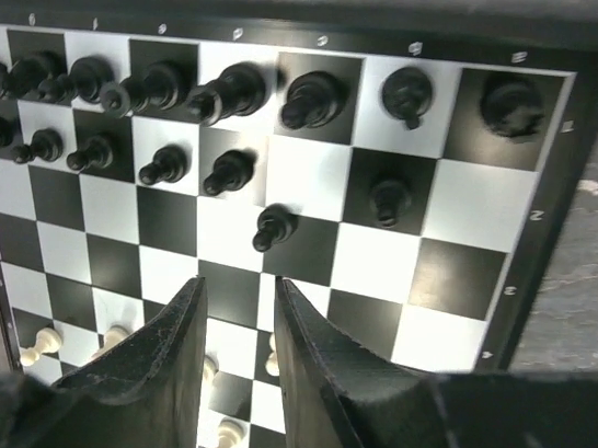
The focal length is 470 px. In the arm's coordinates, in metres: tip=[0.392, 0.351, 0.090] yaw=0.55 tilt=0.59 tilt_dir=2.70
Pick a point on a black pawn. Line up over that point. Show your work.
Black pawn: pixel (275, 220)
Where the gripper would land: (280, 233)
Gap right in the image ≈ -0.004 m
Gap up in the image ≈ 0.003 m
Image right, in the arm's axes = (cos(yaw), sin(yaw)) = (cos(0.55), sin(0.55)) = (0.853, 0.523)
Image up, in the arm's axes = (-sin(yaw), cos(yaw)) = (-0.523, 0.853)
Move = gap right · image right + gap up · image up = -0.004 · (0.853, 0.523) + 0.003 · (-0.523, 0.853) = (-0.005, 0.000) m
Target = tip + move = (0.392, 0.351) + (-0.005, 0.000) = (0.387, 0.351) m
Distance to move = √((-0.005)² + 0.000²) = 0.005 m
Lined up before the move (within 0.02 m)? 0.005 < 0.02, so yes
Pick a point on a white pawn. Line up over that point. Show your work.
White pawn: pixel (48, 341)
Where the gripper would land: (280, 233)
Gap right in the image ≈ -0.143 m
Gap up in the image ≈ -0.092 m
Image right, in the arm's axes = (cos(yaw), sin(yaw)) = (cos(0.55), sin(0.55)) = (0.853, 0.523)
Image up, in the arm's axes = (-sin(yaw), cos(yaw)) = (-0.523, 0.853)
Move = gap right · image right + gap up · image up = -0.143 · (0.853, 0.523) + (-0.092) · (-0.523, 0.853) = (-0.074, -0.153) m
Target = tip + move = (0.392, 0.351) + (-0.074, -0.153) = (0.318, 0.198) m
Distance to move = √((-0.074)² + (-0.153)²) = 0.170 m
Lined up before the move (within 0.02 m)? 0.170 ≥ 0.02, so no
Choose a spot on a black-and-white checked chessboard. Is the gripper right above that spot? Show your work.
Black-and-white checked chessboard: pixel (101, 240)
Where the gripper would land: (280, 233)
Gap right in the image ≈ -0.097 m
Gap up in the image ≈ -0.021 m
Image right, in the arm's axes = (cos(yaw), sin(yaw)) = (cos(0.55), sin(0.55)) = (0.853, 0.523)
Image up, in the arm's axes = (-sin(yaw), cos(yaw)) = (-0.523, 0.853)
Move = gap right · image right + gap up · image up = -0.097 · (0.853, 0.523) + (-0.021) · (-0.523, 0.853) = (-0.072, -0.069) m
Target = tip + move = (0.392, 0.351) + (-0.072, -0.069) = (0.320, 0.282) m
Distance to move = √((-0.072)² + (-0.069)²) = 0.100 m
Lined up (within 0.02 m)? 0.100 ≥ 0.02, so no
